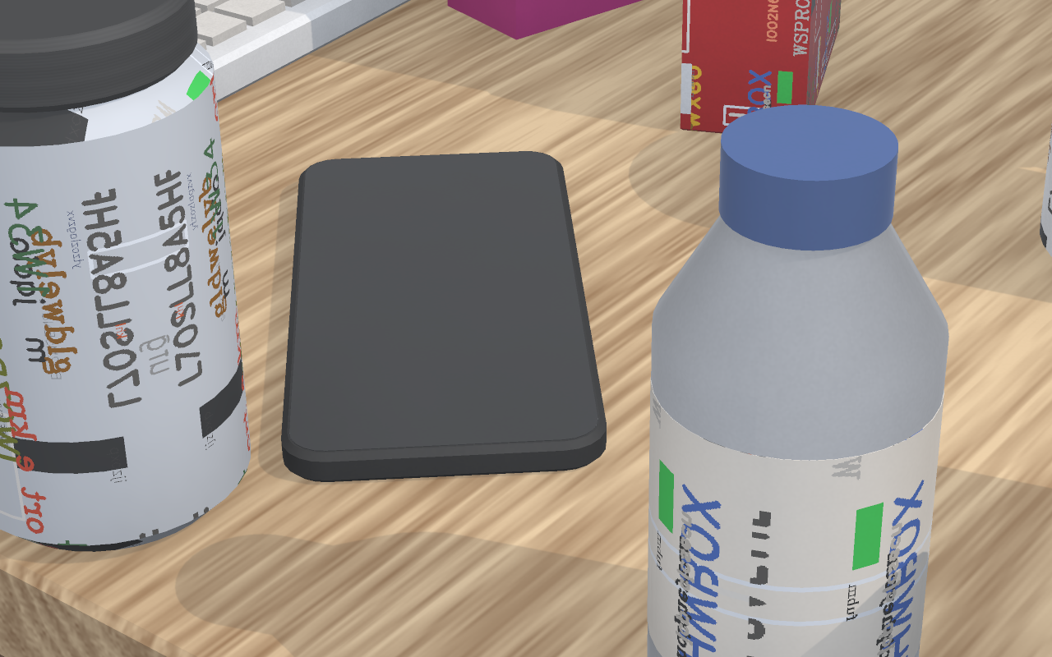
Find the depth of the bottle at (795,406). Use a full sentence.
By my estimate, the bottle at (795,406) is 36.4 cm from the camera.
Between the bottle at (795,406) and point (492,535), what's the distance? Use a full sentence.
Measured point to point, the bottle at (795,406) and point (492,535) are 12.3 cm apart.
What is the distance between the camera and point (492,535)? Use a full sentence.
The depth of point (492,535) is 47.1 cm.
Is the phone at (438,321) at a shallower depth than point (430,125)?
Yes.
So how far is the phone at (438,321) from point (430,125)? Use a full sentence.
The Euclidean distance from the phone at (438,321) to point (430,125) measures 13.3 cm.
camera to point (898,299) distance pls
Use a full sentence.
By my estimate, point (898,299) is 36.9 cm from the camera.
Does the gap between the lens and point (714,431) exceed 70 cm?
No.
Pick the nearer of point (818,512) and point (1044,209). Use a full sentence.
Between point (818,512) and point (1044,209), the lens is nearest to point (818,512).
